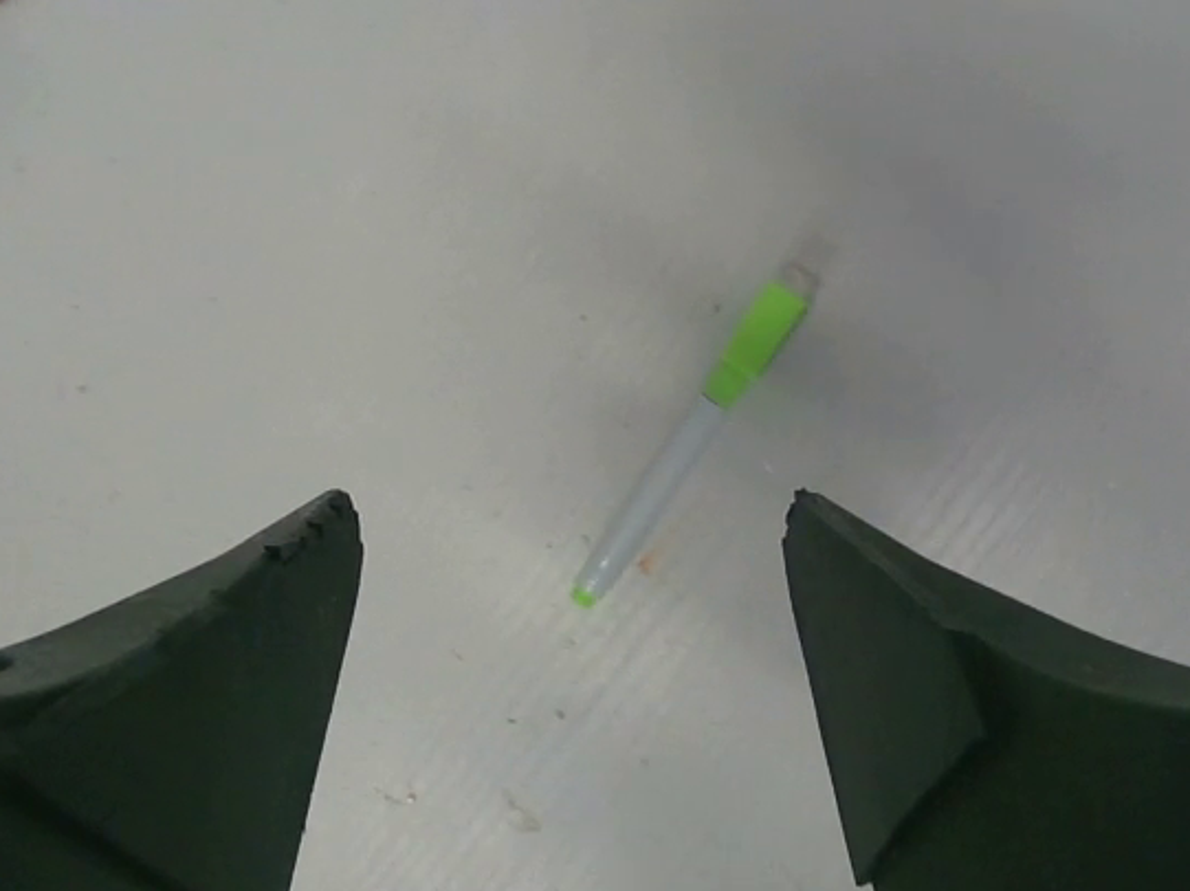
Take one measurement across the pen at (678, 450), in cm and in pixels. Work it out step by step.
Real size ≈ 12.5 cm
Edge pixels: (575, 598), (825, 242)
Size in pixels = √((825 − 575)² + (598 − 242)²) = 435 px
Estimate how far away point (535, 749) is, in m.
0.27
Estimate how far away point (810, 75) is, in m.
0.22
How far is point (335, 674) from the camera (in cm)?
13.3
